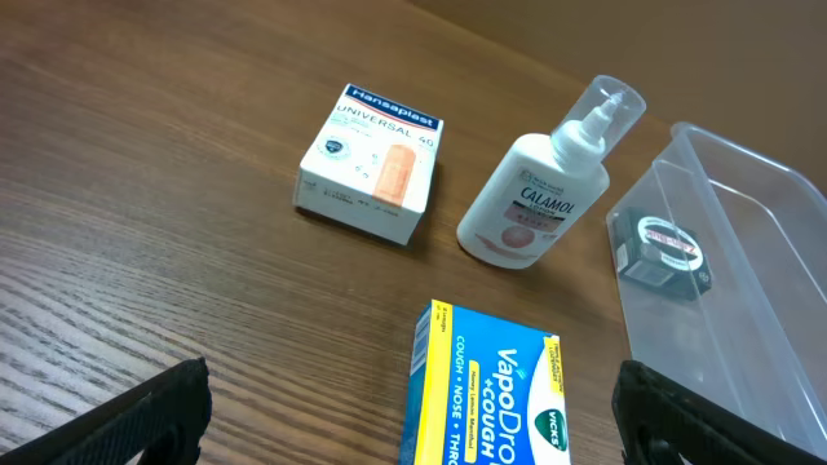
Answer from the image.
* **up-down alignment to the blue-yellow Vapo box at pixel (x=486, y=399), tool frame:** Down 3.5 in.
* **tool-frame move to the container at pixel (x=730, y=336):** Right 6.6 in / down 2.9 in / forward 4.0 in.
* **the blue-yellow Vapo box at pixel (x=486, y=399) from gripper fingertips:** 4.8 in.
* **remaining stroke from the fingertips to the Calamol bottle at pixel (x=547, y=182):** 6.2 in.
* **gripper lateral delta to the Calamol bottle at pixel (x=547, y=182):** Right 3.0 in.
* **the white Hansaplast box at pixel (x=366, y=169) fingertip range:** 7.3 in.
